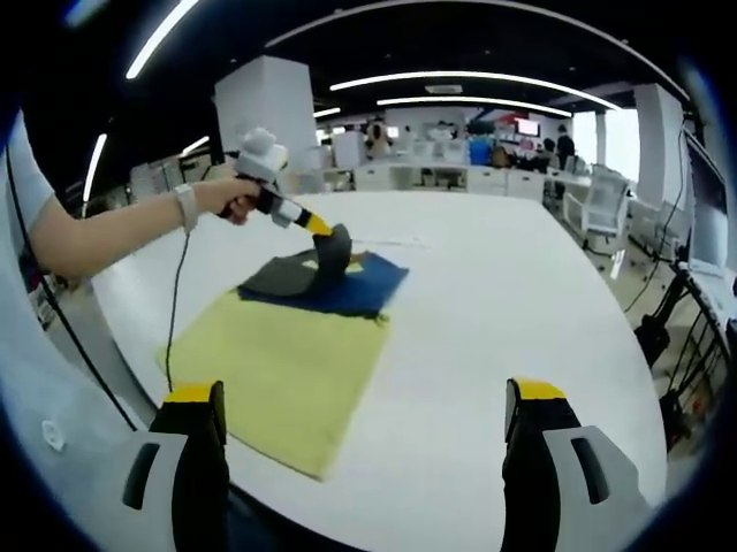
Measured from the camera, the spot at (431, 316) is 356 millimeters away.
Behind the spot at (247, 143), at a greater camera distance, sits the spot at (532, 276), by 124 millimeters.
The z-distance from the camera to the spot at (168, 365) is 298 millimeters.
